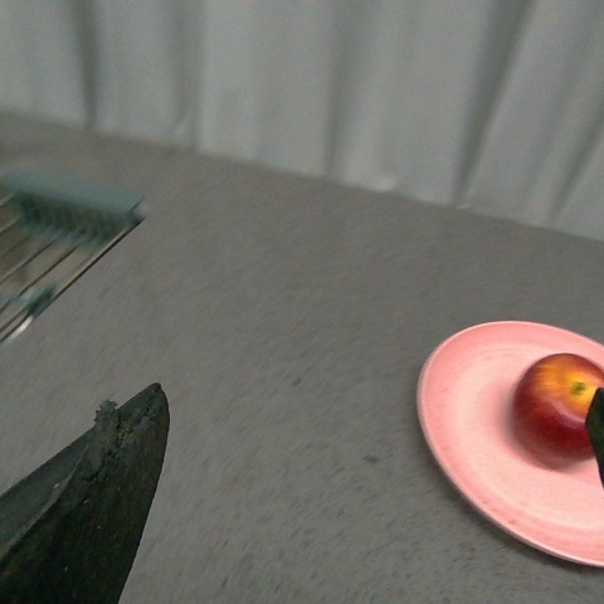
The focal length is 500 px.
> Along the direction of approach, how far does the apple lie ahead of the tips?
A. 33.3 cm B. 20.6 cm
B. 20.6 cm
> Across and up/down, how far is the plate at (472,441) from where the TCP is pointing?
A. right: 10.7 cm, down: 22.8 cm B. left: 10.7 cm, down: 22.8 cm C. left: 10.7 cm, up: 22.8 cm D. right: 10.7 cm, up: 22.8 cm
A. right: 10.7 cm, down: 22.8 cm
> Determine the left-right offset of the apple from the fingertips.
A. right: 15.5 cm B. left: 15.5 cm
A. right: 15.5 cm
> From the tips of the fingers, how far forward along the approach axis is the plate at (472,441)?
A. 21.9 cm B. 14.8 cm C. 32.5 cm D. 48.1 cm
A. 21.9 cm
